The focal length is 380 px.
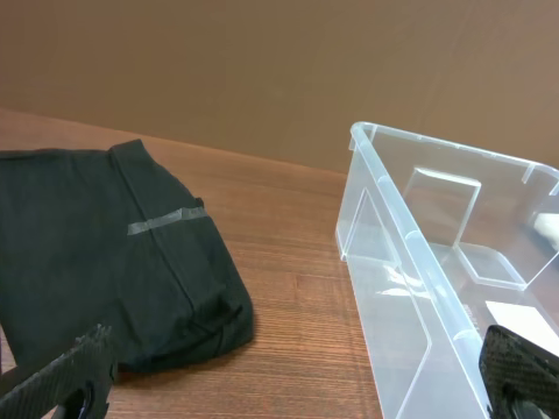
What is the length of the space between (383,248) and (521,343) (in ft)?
0.732

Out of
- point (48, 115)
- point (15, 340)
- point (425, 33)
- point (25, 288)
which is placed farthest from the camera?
point (48, 115)

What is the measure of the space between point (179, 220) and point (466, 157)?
33.9 centimetres

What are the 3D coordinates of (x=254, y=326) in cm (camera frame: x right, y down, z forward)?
(-2.1, 9.8, 31.9)

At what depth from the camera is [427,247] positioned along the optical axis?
22.3 cm

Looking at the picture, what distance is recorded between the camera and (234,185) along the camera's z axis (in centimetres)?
52.2

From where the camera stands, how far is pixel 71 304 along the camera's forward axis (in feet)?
0.854

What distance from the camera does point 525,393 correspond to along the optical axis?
0.075 metres

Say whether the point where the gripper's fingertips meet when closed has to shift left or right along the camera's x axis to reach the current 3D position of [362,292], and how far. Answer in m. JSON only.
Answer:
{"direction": "right", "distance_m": 0.074}

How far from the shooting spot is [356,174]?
389mm

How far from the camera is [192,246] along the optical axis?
313 millimetres

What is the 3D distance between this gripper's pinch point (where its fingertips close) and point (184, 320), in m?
0.183

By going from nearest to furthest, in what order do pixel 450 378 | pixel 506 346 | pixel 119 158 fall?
pixel 506 346 < pixel 450 378 < pixel 119 158

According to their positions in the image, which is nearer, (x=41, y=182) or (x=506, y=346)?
(x=506, y=346)

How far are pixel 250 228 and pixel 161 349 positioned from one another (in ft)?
0.686

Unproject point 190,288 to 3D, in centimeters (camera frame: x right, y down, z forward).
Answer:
(-6.4, 5.7, 27.8)

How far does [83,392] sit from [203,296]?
0.190m

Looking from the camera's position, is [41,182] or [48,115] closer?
[41,182]

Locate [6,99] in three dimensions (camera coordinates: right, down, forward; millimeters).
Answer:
(-395, -159, 567)

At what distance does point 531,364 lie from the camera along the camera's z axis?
0.236ft

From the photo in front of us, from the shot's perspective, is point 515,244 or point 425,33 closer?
point 515,244

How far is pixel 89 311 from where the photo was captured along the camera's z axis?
0.258 metres

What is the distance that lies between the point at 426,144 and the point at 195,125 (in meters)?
0.345

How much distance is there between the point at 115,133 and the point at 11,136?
0.420 ft

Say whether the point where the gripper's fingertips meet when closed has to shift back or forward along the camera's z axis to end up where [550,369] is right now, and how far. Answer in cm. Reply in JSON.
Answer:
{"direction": "back", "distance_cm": 2.8}

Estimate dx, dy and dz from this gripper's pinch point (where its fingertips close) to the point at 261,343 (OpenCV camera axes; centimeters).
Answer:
(-1.9, 7.4, 21.0)

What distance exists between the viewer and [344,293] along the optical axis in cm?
37.8
